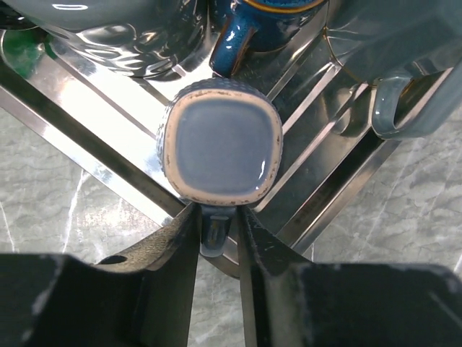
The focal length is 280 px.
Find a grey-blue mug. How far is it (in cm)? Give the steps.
Position in the image: (220, 134)
Opposite edges: (193, 84), (249, 203)
Apparent span = √((249 - 193)² + (203 - 84)²) = 132 px
Physical span ≈ 5.0 cm
Distance from the camera = focal length · physical span / apparent span = 280 · 5.0 / 132 = 10.6 cm
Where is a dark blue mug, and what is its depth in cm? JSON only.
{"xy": [260, 25], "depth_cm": 13.5}
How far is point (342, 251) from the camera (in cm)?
21.1
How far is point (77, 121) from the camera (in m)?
0.183
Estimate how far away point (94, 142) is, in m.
0.184
